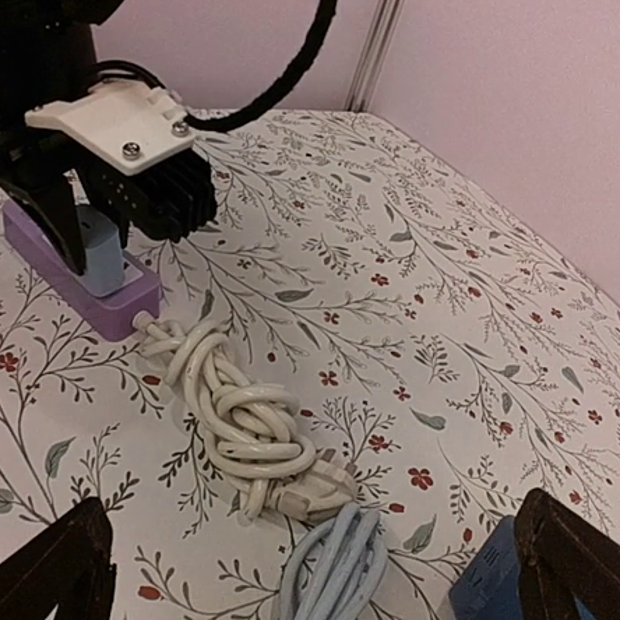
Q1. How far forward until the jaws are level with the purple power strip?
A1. 0.188 metres

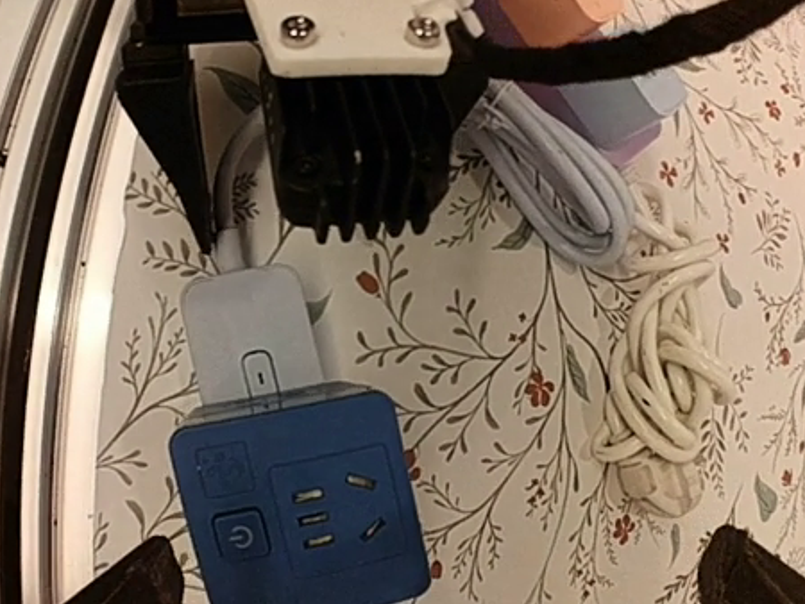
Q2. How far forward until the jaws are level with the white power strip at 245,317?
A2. 0.114 metres

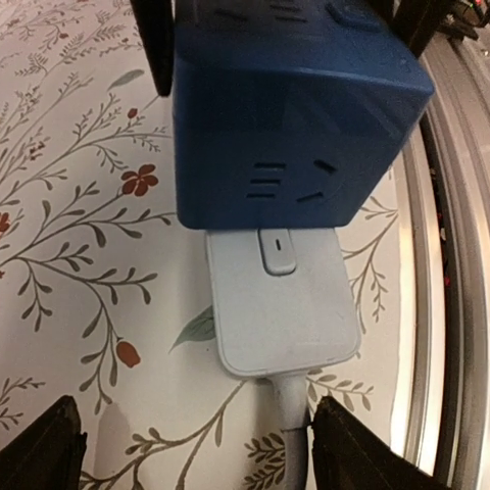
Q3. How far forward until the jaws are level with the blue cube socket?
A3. 0.006 metres

